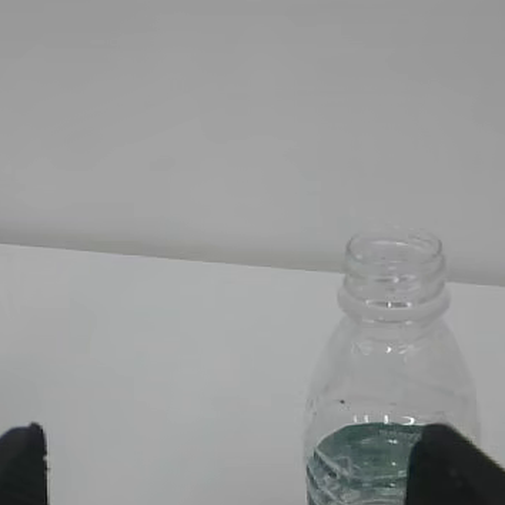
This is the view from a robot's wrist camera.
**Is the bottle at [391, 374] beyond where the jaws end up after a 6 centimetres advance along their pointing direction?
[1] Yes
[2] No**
[1] Yes

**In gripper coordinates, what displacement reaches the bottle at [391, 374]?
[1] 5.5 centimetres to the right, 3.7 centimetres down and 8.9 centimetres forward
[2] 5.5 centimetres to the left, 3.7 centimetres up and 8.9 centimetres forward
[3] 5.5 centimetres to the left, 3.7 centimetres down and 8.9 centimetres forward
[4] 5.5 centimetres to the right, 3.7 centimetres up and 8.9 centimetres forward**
[1] 5.5 centimetres to the right, 3.7 centimetres down and 8.9 centimetres forward

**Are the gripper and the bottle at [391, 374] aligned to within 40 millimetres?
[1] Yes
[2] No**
[2] No

